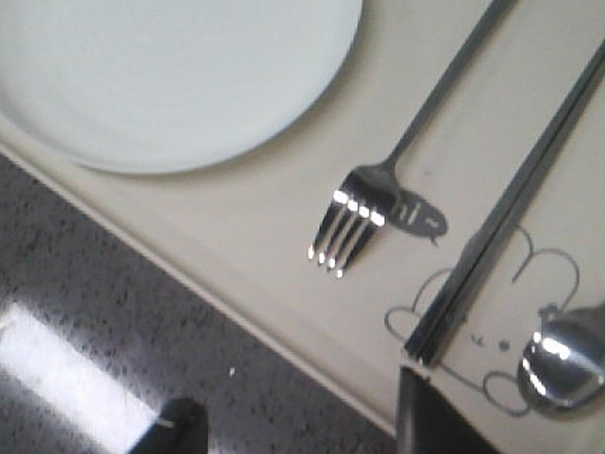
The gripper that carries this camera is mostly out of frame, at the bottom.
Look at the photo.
Prompt: Based on this wrist cam shot, is the tray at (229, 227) left of where the TCP is now?
Response: Yes

Prompt: How far are the tips of the gripper jaws from the spoon? Roughly is fine.
Response: approx 19 cm

Prompt: Quick check: fingertips to the tray, along the approach axis, how far? Roughly is fine.
Response: 19 cm in the pointing direction.

Prompt: how far ahead of the gripper tips is the fork along its axis
Roughly is fine.
Response: Something like 18 cm.

Prompt: Left or right: where is the fork relative to the jaws?
Response: Hmm, right.

